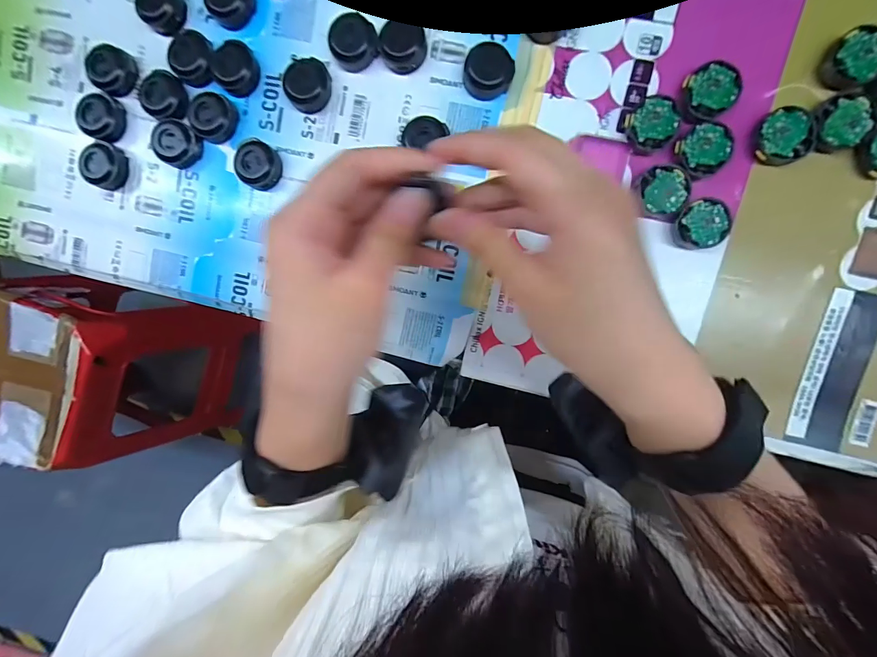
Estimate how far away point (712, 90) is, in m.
0.22
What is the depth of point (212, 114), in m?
0.26
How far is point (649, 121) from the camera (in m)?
0.23
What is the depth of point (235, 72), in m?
0.25
